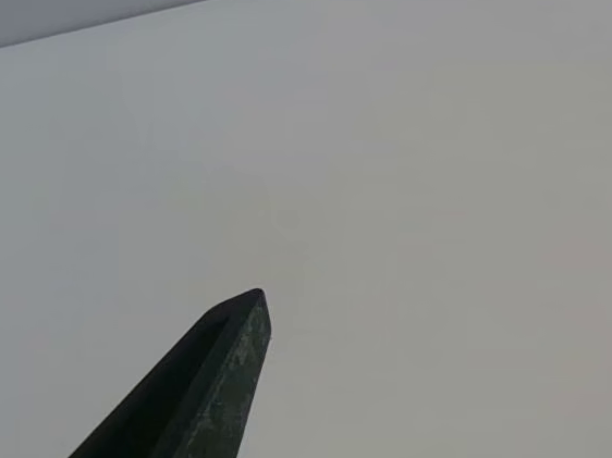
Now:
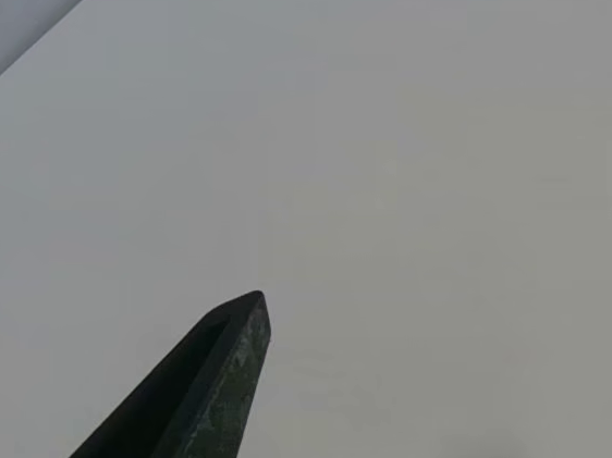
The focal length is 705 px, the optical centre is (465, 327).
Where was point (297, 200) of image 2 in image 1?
hidden
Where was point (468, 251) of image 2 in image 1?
[369, 448]
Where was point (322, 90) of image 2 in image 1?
[182, 277]
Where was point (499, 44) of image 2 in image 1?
[334, 144]
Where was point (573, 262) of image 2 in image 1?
[464, 429]
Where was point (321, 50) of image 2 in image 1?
[165, 217]
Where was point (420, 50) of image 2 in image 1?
[261, 183]
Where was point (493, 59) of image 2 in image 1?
[334, 170]
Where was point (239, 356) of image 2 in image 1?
on the gripper
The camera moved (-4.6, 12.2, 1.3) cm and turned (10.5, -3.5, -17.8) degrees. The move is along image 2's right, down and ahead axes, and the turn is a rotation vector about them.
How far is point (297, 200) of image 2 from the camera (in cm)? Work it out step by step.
Match in image 1: hidden, so can't triangulate
Depth ~ 29.2 cm
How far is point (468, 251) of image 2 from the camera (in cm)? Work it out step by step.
Match in image 1: (369, 448)
Lens distortion: small
With the camera's turn undone = (369, 448) rotated by (-10.5, 3.5, 17.8) degrees = (355, 553)
Disparity in y = 553 - 251 = 302 px
Pixels from centre = 553 - 327 = 226 px
Depth = (focal length * move down - pixels from centre * move ahead) / disparity = (705 * 12.2 - 226 * 1.3) / 302 = (8601 - 293.8) / 302 = 8307.2 / 302 = 27.5 cm
